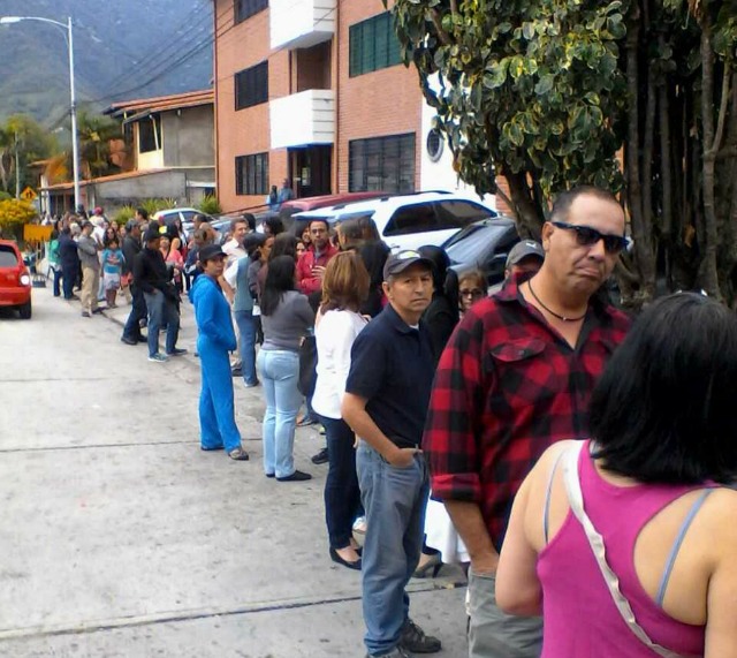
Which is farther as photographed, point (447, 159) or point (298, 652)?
point (447, 159)

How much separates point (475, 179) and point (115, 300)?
49.6 feet

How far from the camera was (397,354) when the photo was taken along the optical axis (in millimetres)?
3877

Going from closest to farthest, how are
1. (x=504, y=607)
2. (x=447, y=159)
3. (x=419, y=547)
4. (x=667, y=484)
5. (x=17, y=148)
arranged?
1. (x=667, y=484)
2. (x=504, y=607)
3. (x=419, y=547)
4. (x=447, y=159)
5. (x=17, y=148)

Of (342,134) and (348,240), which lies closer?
(348,240)

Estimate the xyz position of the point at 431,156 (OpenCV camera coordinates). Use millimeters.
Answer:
(1321, -3636, 19906)

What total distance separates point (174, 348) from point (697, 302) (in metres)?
11.2

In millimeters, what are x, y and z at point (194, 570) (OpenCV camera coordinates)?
(-941, 1304, 5102)

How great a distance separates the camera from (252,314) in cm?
985

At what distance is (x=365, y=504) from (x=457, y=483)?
4.61ft

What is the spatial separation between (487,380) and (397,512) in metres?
1.43

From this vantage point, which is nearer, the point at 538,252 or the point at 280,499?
the point at 538,252

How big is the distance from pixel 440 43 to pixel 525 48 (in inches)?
26.5

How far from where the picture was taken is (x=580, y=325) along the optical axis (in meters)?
2.69

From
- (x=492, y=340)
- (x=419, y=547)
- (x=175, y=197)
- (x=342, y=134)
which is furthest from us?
(x=175, y=197)

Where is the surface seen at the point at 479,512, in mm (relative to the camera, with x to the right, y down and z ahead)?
(313, 515, 2662)

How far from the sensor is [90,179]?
4962 cm

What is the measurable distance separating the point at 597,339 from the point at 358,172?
21.9 m

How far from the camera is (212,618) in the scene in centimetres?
454

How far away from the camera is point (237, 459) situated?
7254 millimetres

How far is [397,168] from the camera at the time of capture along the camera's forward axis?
2183 cm

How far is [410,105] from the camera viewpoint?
68.8 feet

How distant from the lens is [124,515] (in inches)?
235
